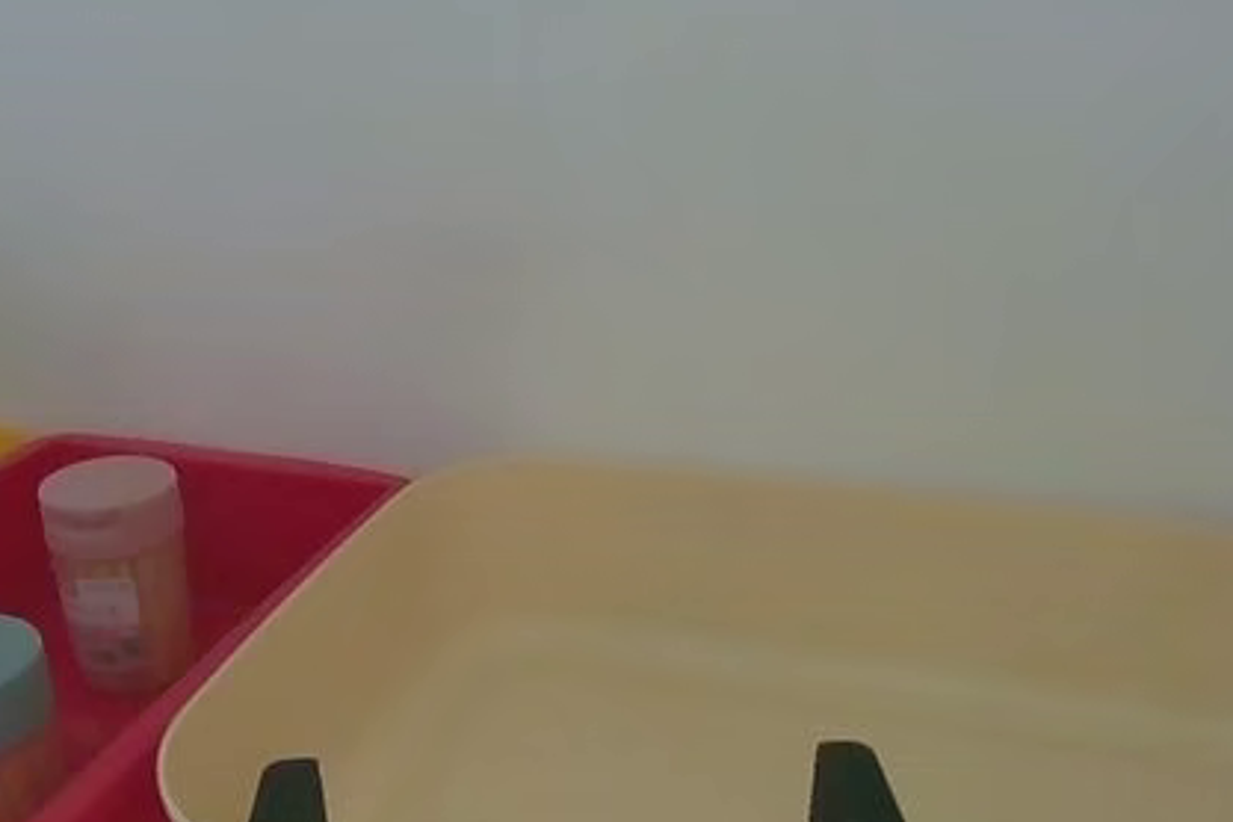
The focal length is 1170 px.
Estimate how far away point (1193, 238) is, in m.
0.38
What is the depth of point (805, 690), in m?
0.45
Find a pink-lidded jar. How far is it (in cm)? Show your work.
Location: (113, 507)
Opposite edges: (103, 460), (142, 690)
Span in pixels = √((142 − 103)² + (690 − 460)²) = 233 px
Physical span ≈ 8.9 cm
Depth = focal length × physical span / span in pixels = 1170 × 8.9 / 233 = 44.7 cm
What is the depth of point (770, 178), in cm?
41.0
